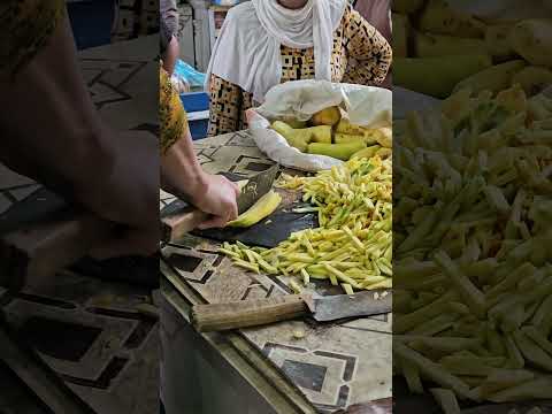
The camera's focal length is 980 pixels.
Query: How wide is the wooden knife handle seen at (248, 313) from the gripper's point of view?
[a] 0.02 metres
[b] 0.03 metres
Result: b
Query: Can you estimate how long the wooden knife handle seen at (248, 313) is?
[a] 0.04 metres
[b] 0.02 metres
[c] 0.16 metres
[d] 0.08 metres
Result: c
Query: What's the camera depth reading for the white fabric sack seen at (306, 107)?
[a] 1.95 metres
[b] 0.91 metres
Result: a
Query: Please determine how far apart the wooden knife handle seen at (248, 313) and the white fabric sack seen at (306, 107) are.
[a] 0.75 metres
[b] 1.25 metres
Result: a
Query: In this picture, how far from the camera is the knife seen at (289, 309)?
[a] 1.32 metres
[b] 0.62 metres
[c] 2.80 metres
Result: a
